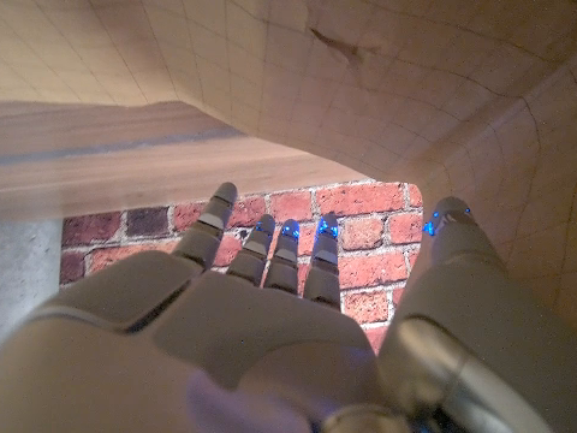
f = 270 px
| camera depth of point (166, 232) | 56.1 centimeters |
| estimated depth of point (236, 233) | 55.7 centimeters |
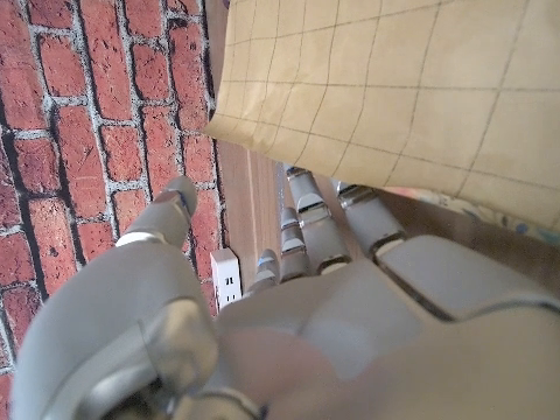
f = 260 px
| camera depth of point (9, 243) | 39.5 centimeters |
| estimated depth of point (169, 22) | 45.8 centimeters |
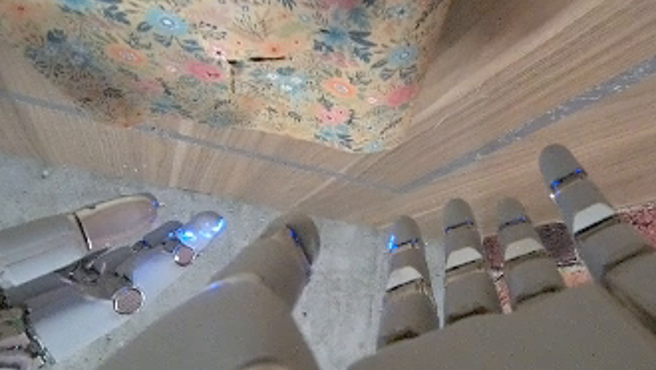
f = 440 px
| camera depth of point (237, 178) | 58.8 centimeters |
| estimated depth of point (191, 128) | 45.2 centimeters |
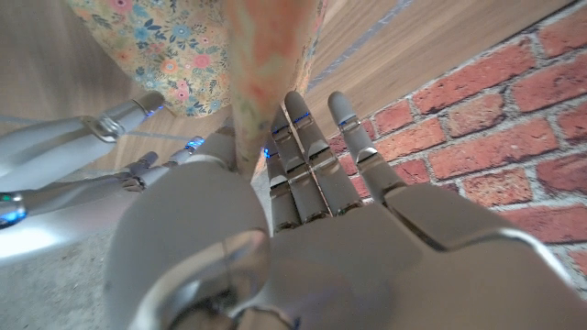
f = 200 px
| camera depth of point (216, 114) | 40.4 centimeters |
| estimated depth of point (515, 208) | 37.1 centimeters |
